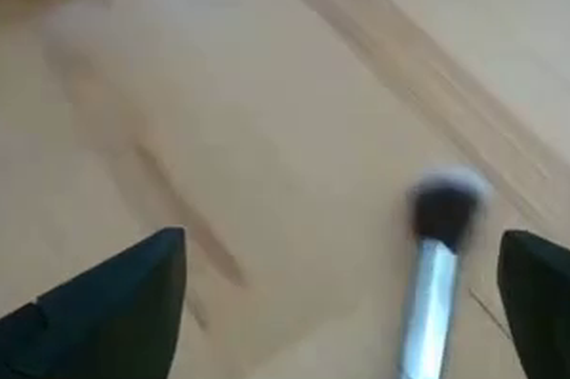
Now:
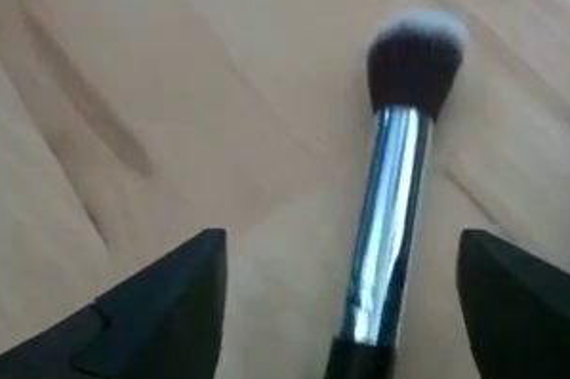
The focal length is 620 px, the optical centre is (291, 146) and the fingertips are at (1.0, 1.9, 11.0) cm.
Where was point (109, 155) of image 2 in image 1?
[210, 266]
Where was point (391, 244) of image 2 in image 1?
[432, 345]
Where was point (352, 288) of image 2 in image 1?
[398, 378]
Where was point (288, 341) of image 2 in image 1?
out of view
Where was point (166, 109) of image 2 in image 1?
[254, 230]
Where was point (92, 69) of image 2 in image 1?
[194, 194]
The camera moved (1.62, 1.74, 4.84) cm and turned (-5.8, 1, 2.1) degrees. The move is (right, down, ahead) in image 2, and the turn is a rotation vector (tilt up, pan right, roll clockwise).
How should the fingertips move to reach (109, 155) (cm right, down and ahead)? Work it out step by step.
Same point in image 1: (210, 266)
Lens distortion: small
Corrected for the turn = (210, 266) rotated by (5.8, -1, -2.1) degrees = (203, 205)
Disparity in x = 203 - 109 = 94 px
Pixels from centre = 203 - 291 = -88 px
Depth = (focal length · move right - pixels from centre · move ahead) / disparity = (620 · 1.62 - (-88) · 4.84) / 94 = (1004.4 - (-425.92)) / 94 = 1430.32 / 94 = 15.2 cm
Right of the camera = (x - centre x) · depth / focal length = (109 - 291) · 15.2 / 620 = -4.5 cm
Down from the camera = (y - centre y) · depth / focal length = (155 - 146) · 15.2 / 620 = 0.2 cm
From the fingertips = (right, down, depth) - fingertips = (-4.5, 0.2, 15.2) - (1.0, 1.9, 11.0) = (-5.5, -1.7, 4.2) cm
Would the fingertips close on that exact spot? no
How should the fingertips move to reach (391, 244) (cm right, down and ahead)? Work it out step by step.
Same point in image 1: (432, 345)
Lens distortion: small
Corrected for the turn = (432, 345) rotated by (5.8, -1, -2.1) degrees = (423, 272)
Disparity in x = 423 - 391 = 32 px
Pixels from centre = 423 - 291 = 132 px
Depth = (focal length · move right - pixels from centre · move ahead) / disparity = (620 · 1.62 - 132 · 4.84) / 32 = (1004.4 - 638.88) / 32 = 365.52 / 32 = 11.4 cm
Right of the camera = (x - centre x) · depth / focal length = (391 - 291) · 11.4 / 620 = 1.8 cm
Down from the camera = (y - centre y) · depth / focal length = (244 - 146) · 11.4 / 620 = 1.8 cm
From the fingertips = (right, down, depth) - fingertips = (1.8, 1.8, 11.4) - (1.0, 1.9, 11.0) = (0.8, -0.1, 0.4) cm
Would the fingertips close on that exact spot? yes
